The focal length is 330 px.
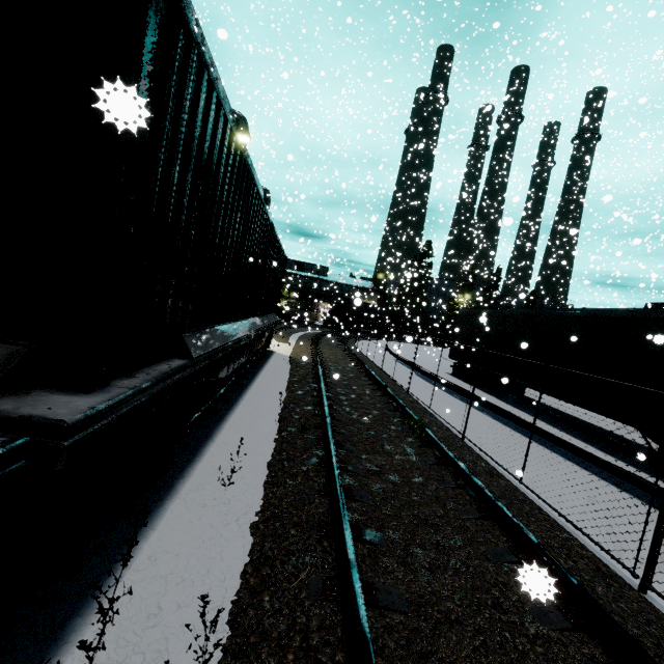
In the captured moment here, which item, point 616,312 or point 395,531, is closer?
point 395,531

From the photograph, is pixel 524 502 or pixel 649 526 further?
pixel 649 526

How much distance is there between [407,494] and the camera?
14.6 feet

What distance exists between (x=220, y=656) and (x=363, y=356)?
704 inches

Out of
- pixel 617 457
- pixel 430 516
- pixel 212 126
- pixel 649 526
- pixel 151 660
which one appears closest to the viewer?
pixel 151 660

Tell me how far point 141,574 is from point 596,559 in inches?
192

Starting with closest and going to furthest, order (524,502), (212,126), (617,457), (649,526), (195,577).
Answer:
1. (195,577)
2. (212,126)
3. (524,502)
4. (649,526)
5. (617,457)

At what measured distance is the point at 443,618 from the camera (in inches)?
103

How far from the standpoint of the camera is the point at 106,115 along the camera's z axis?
1312 millimetres

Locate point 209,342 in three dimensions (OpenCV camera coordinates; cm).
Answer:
(-148, 13, 400)

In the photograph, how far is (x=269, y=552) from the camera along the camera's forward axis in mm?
3012

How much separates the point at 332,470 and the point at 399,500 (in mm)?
938

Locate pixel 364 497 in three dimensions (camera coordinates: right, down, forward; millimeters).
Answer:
(406, 2056, 4125)

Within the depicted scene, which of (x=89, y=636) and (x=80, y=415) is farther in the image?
(x=89, y=636)

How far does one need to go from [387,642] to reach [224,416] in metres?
4.16

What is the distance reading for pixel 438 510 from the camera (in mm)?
4188

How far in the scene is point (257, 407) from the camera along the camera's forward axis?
6746 mm

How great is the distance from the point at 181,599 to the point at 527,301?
80436 millimetres

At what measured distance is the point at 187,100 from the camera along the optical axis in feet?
8.54

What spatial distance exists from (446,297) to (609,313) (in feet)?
206

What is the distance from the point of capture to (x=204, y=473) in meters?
3.91

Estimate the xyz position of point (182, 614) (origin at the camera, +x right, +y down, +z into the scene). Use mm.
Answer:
(-1025, 1933, 2270)

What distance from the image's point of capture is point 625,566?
380 cm
